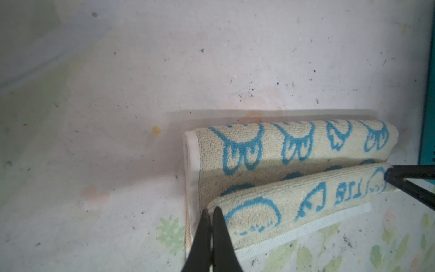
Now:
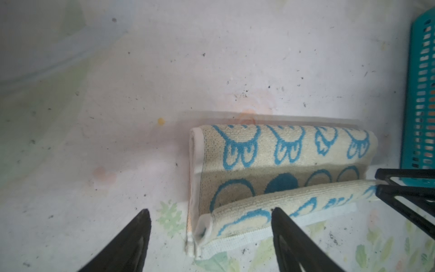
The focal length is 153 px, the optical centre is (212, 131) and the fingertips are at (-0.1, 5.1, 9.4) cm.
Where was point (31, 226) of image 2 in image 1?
[16, 255]
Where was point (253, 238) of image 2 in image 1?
[259, 250]
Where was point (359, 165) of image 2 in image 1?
[377, 158]
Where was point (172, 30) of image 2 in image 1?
[165, 23]
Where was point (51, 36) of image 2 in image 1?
[22, 38]
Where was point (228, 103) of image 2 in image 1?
[232, 104]
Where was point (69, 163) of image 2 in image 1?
[54, 184]
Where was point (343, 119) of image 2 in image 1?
[359, 115]
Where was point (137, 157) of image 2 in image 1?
[132, 172]
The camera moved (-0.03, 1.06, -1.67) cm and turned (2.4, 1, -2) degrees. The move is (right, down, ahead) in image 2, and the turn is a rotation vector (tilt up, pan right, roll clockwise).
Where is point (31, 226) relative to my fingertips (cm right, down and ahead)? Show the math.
Match in image 1: (16, 255)
Lens distortion: small
With the camera's turn undone = (16, 255) rotated by (-2.4, -1, 2) degrees = (-3, 262)
Parallax in y = 262 - 226 = 36 px
Pixels from centre = 262 - 131 = 131 px
Depth = (focal length * move down - pixels from centre * move ahead) / parallax = (153 * 1.06 - 131 * (-1.67)) / 36 = (162.18 - (-218.77)) / 36 = 380.95 / 36 = 10.6 cm
Right of the camera ~ -12.5 cm
Down from the camera ~ 6.2 cm
From the fingertips = (right, down, depth) - fingertips = (-12.5, 6.2, 10.6) - (-0.1, 5.1, 9.4) = (-12.4, 1.1, 1.2) cm
Is that point where the fingertips would close? no
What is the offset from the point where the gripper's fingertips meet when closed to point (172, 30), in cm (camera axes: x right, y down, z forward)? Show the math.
Match in image 1: (165, 23)
Lens distortion: small
With the camera's turn undone = (165, 23) rotated by (-2.4, -1, 2) degrees = (167, 30)
Parallax in x = 167 - 172 = -5 px, too small to triangulate
Depth by eye ~ 13.1 cm
Right of the camera ~ -3.4 cm
Down from the camera ~ -8.1 cm
From the fingertips = (right, down, depth) - fingertips = (-3.4, -8.1, 13.1) - (-0.1, 5.1, 9.4) = (-3.3, -13.2, 3.7) cm
Is that point where the fingertips would close? no
